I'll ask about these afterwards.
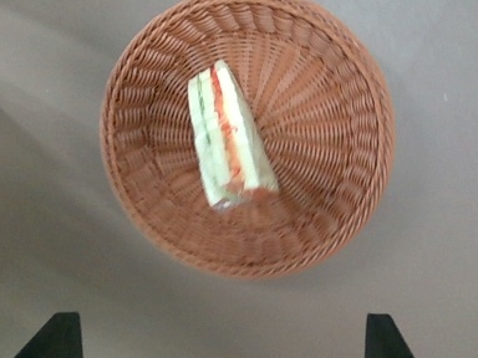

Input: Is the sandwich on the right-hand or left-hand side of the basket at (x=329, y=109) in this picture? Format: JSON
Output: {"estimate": "left"}
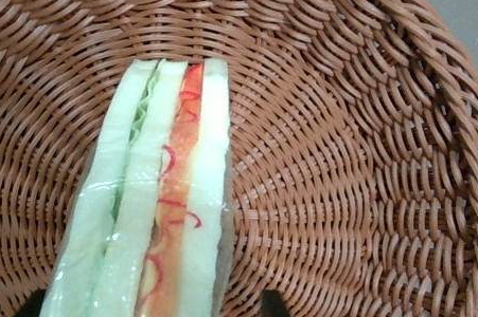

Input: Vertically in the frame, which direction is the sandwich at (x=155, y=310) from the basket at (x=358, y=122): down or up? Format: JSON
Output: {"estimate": "down"}
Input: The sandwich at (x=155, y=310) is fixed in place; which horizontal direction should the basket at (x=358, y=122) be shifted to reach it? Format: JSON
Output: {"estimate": "left"}
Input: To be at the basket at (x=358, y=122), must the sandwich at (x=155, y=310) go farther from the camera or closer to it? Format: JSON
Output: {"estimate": "farther"}
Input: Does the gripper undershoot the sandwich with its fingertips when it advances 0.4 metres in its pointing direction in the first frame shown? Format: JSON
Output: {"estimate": false}
